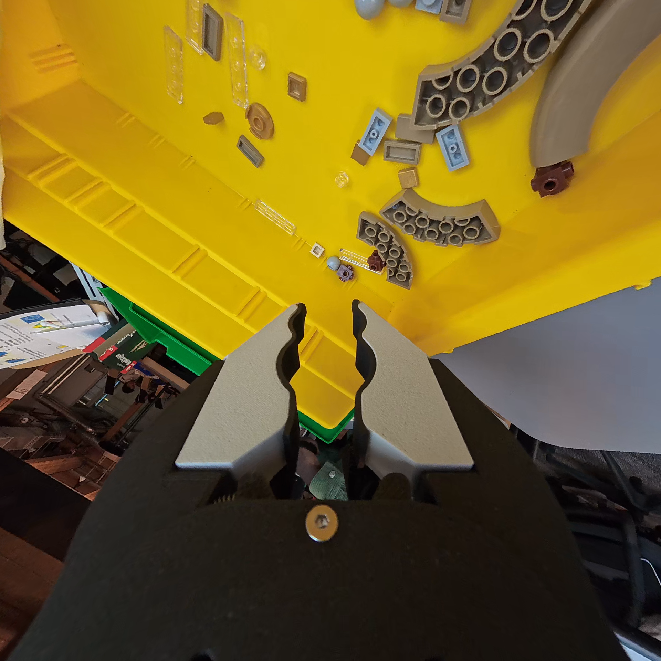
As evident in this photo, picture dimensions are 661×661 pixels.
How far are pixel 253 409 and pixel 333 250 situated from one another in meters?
0.142

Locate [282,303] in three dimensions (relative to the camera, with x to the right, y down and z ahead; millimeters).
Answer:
(-32, -18, 187)

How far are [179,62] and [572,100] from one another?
0.172m

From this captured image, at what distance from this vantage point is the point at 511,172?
0.109m

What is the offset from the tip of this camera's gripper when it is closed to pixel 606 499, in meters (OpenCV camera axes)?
(1.431, 0.887, 1.283)

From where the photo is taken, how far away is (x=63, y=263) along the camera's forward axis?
2.037m

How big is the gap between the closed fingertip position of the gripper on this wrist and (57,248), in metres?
0.158

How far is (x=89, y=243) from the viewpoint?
0.162m

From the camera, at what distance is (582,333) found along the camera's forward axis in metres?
0.151

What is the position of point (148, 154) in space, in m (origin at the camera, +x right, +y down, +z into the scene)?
(-0.121, -0.117, 0.184)

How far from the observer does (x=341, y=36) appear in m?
0.102

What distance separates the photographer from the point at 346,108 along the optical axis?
120mm

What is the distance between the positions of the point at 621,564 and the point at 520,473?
1.659 metres

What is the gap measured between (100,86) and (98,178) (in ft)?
0.213

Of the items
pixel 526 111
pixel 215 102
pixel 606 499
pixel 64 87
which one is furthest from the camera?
pixel 606 499

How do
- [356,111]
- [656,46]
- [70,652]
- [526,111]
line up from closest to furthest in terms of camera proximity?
[70,652] → [656,46] → [526,111] → [356,111]

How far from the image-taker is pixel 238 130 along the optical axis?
156mm

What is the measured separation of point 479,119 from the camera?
0.101m

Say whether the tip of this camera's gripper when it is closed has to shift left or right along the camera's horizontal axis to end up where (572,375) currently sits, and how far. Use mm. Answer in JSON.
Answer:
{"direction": "right", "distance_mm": 156}

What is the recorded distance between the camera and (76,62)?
0.570 ft

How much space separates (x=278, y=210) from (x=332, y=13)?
0.337 feet

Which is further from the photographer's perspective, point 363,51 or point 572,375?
point 572,375

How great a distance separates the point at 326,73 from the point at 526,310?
12.2cm

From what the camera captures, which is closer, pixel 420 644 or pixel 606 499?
pixel 420 644

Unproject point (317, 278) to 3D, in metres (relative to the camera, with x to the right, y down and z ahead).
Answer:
(-0.009, -0.037, 0.197)

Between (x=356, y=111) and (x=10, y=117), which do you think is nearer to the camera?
(x=356, y=111)

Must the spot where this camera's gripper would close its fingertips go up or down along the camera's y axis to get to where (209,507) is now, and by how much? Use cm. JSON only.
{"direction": "down", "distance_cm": 4.8}
